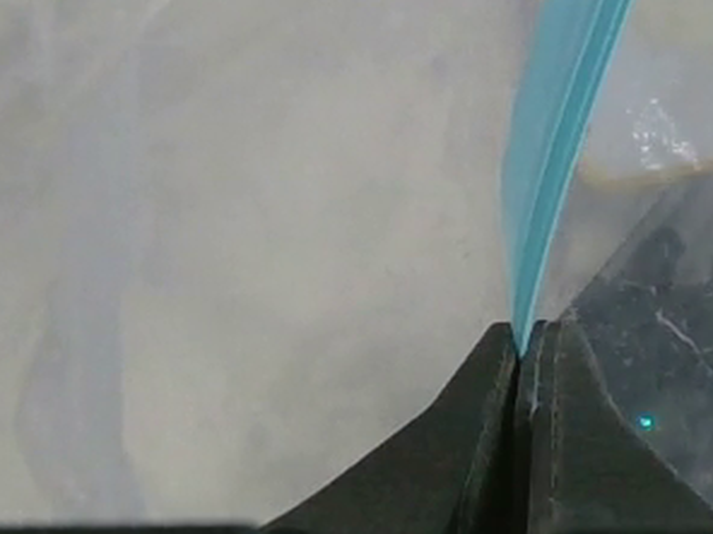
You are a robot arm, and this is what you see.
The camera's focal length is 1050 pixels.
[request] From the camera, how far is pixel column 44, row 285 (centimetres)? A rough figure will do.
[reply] Approx. 40 cm.
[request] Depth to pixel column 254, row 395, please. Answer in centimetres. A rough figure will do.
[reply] Approx. 45 cm.
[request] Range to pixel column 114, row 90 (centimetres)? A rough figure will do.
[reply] Approx. 42 cm.
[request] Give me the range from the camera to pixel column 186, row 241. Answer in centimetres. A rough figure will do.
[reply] Approx. 43 cm.
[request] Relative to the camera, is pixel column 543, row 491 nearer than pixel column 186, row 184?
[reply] Yes.
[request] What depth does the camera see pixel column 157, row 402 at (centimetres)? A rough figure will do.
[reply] Approx. 42 cm.
